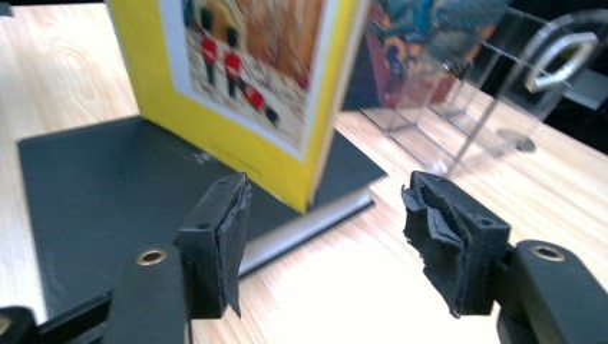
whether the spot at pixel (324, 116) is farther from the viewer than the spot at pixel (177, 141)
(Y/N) N
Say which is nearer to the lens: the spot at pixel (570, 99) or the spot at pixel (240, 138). the spot at pixel (240, 138)
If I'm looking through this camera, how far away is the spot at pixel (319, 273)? 0.208 meters
